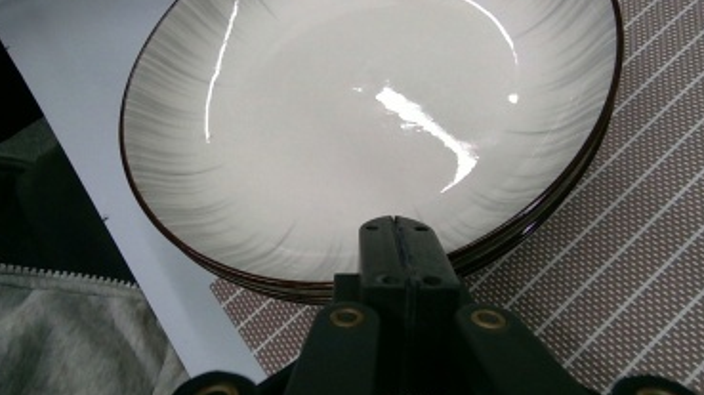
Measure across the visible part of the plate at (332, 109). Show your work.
Real size ≈ 15.8 cm
Edge pixels: (123, 145), (598, 145)
Apparent size = 598 − 123 = 475 px
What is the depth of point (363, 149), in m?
0.174
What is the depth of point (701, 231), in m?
0.143
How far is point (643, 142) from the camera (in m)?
0.162
